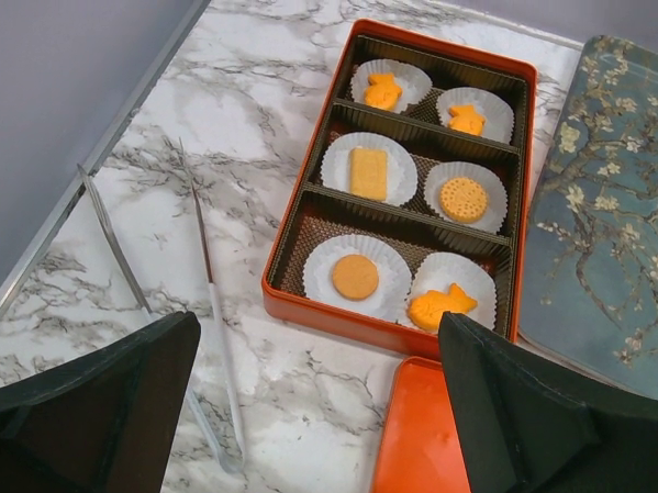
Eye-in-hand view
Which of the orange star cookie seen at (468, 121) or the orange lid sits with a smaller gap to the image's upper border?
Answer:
the orange star cookie
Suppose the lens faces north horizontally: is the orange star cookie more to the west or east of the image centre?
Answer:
east
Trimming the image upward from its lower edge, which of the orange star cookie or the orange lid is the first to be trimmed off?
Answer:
the orange lid
